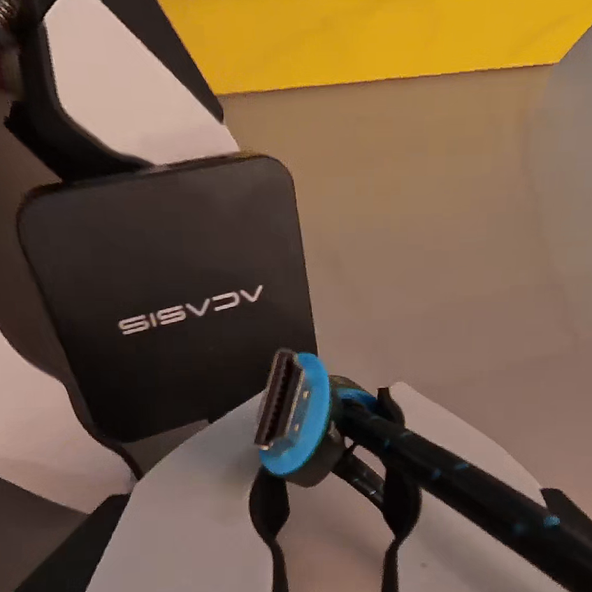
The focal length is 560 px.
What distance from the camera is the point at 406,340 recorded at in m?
0.230

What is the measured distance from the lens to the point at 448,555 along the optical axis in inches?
2.93

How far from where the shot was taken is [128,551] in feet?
0.260

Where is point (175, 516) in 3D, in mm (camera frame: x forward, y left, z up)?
(86, 19, -35)

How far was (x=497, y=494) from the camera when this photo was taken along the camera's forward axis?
6.7 centimetres

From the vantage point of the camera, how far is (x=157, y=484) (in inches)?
3.72

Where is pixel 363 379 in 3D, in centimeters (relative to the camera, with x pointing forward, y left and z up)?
(21.7, -2.7, -3.4)

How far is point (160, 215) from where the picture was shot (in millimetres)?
133

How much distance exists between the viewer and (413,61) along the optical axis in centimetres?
28.9

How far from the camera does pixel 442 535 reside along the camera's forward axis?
0.078 m

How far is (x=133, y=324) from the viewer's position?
0.137 meters

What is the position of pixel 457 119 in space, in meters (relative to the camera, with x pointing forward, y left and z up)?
(0.297, -0.081, 0.081)
